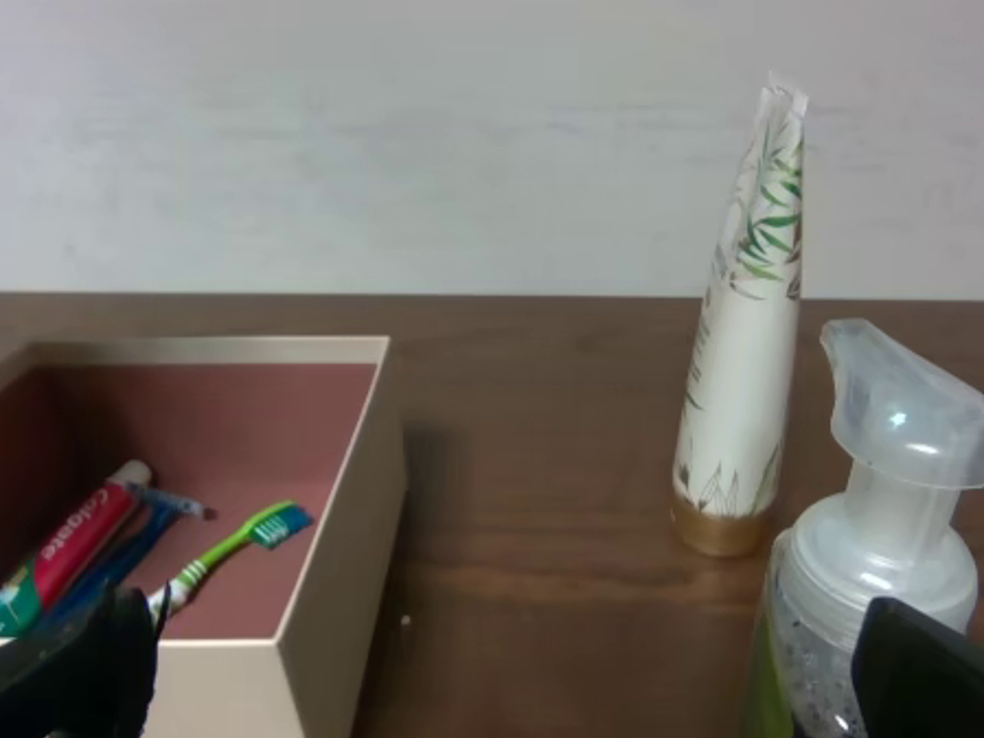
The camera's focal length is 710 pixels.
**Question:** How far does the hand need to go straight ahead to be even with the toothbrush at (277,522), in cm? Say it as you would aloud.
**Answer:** twenty-three centimetres

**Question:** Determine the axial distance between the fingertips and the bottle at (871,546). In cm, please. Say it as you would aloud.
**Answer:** six centimetres

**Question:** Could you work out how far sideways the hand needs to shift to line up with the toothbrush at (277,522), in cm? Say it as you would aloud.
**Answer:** twelve centimetres left

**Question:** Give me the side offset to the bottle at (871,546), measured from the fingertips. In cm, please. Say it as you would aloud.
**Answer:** eight centimetres right

